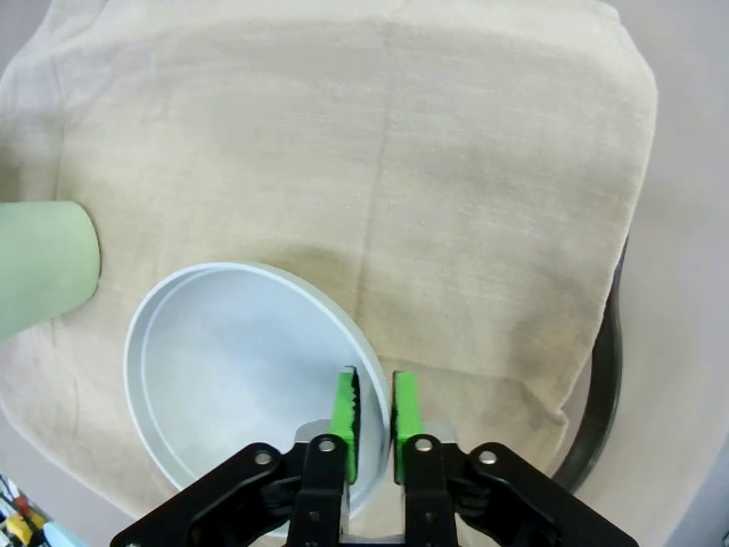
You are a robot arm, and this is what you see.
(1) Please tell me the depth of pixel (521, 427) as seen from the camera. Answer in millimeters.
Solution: Approx. 168 millimeters
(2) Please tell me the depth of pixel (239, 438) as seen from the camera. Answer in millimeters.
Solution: Approx. 181 millimeters
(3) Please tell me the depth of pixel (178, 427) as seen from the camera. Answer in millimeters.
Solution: Approx. 175 millimeters
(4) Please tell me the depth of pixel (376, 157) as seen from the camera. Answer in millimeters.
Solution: Approx. 161 millimeters
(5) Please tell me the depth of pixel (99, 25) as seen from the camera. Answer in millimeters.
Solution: Approx. 177 millimeters
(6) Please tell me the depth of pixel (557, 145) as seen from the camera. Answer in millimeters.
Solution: Approx. 139 millimeters
